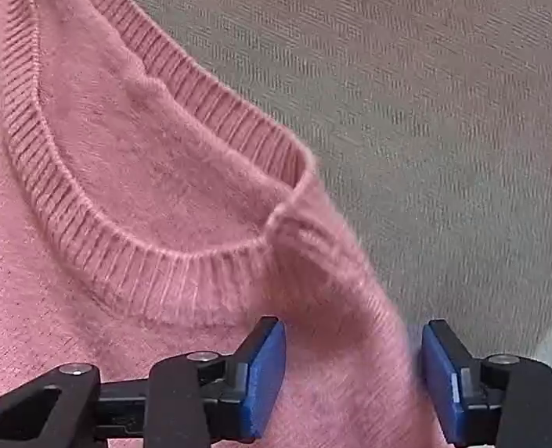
**Question:** Is it the case that pixel (x=131, y=1) is closer to the camera than pixel (x=539, y=66)? (yes/no)
**Answer:** no

**Question:** Kindly provide the distance between pixel (x=380, y=27) and pixel (x=184, y=156). (Unit: centimetres)
**Answer:** approximately 7.0 centimeters

**Question:** Give me the depth of pixel (x=10, y=90). (Unit: centimetres)
**Answer:** approximately 20.8 centimeters

**Question:** Depth to pixel (x=94, y=274), please. (Unit: centimetres)
**Answer:** approximately 16.7 centimeters

**Question:** What depth does the camera see pixel (x=57, y=291) at (centimetres)?
**Answer:** approximately 17.9 centimeters

**Question:** I'd like the distance from the camera to pixel (x=380, y=27). (Unit: centimetres)
**Answer:** approximately 16.3 centimeters

